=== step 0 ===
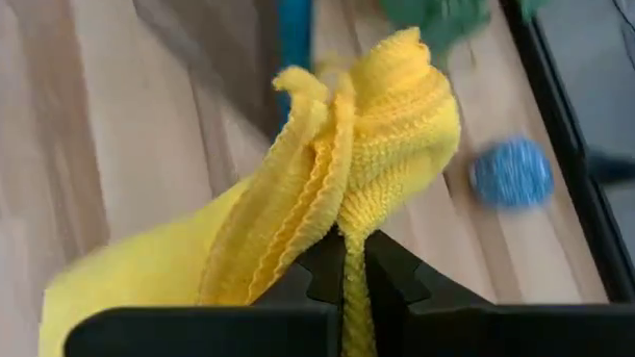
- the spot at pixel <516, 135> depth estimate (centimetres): 33.1
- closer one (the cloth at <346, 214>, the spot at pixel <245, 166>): cloth at <346, 214>
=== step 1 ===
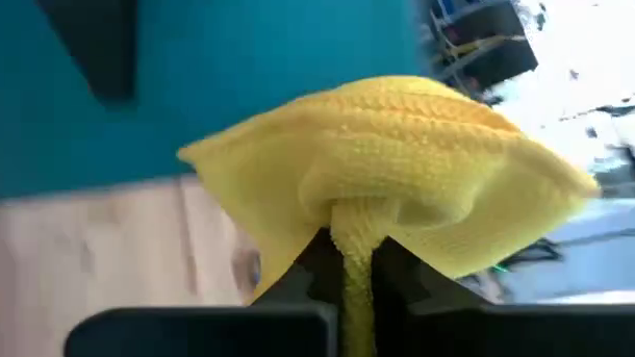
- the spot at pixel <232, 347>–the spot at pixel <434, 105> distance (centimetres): 7.5
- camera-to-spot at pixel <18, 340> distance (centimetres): 19.5
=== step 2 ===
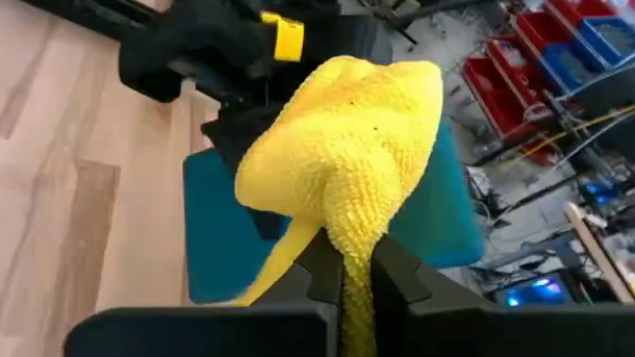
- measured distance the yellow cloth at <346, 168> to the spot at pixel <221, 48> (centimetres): 11.5
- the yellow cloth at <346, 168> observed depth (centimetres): 8.5
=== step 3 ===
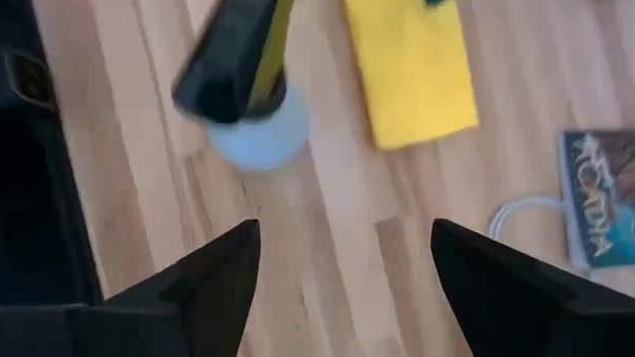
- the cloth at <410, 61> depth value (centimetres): 33.9
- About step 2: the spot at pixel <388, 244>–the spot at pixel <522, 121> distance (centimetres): 325.0
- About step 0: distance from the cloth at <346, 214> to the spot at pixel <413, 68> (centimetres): 4.5
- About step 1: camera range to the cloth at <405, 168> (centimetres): 8.2
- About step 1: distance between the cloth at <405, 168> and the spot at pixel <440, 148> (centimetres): 1.1
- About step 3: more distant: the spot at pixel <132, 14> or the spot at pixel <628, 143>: spot at pixel <628, 143>
